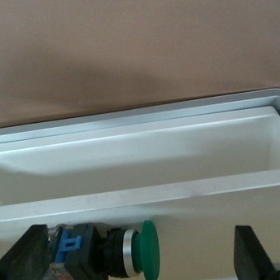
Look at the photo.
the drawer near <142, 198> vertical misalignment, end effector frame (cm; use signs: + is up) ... 1.4
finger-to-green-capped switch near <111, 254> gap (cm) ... 3.9
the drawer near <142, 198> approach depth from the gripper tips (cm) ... 3.2
